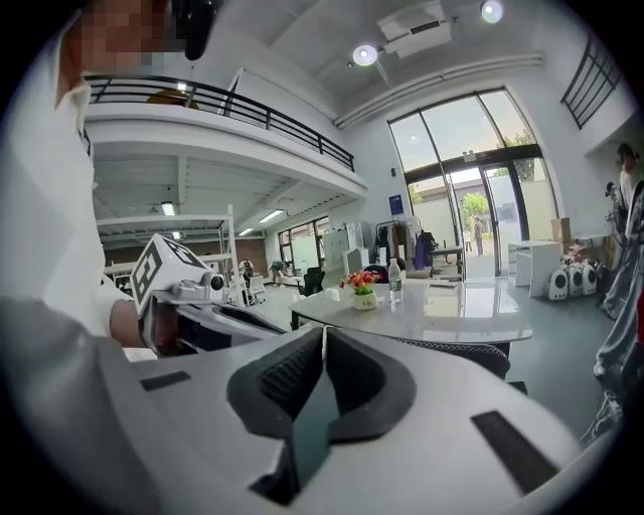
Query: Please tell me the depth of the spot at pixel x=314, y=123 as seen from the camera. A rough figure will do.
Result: 3.2 metres
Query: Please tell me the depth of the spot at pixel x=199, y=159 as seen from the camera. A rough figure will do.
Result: 1.7 metres
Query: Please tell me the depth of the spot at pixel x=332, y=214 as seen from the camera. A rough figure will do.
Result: 4.8 metres
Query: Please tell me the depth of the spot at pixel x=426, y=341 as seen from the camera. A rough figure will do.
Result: 0.4 metres
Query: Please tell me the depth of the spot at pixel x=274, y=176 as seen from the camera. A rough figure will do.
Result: 2.8 metres
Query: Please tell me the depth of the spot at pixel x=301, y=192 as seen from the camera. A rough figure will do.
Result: 3.8 metres
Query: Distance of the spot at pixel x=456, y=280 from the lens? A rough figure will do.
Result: 2.6 metres
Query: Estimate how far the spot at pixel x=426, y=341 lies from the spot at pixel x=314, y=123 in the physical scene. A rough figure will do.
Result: 4.6 metres
